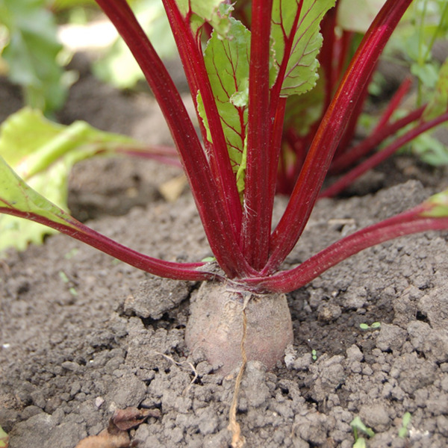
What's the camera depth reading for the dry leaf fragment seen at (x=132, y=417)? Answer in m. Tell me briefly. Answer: Approximately 0.451m.
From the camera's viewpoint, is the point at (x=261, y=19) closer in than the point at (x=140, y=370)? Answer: yes
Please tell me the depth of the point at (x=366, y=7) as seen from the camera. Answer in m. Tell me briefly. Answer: 0.582m, roughly.
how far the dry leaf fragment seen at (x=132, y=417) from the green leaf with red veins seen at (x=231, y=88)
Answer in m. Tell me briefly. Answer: 0.206m or so.
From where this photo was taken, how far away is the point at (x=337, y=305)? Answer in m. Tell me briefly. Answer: About 0.506m.
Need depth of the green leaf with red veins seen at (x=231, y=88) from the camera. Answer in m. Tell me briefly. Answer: Maybe 0.465m.
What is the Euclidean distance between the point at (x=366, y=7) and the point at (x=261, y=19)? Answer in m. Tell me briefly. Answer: approx 0.210m
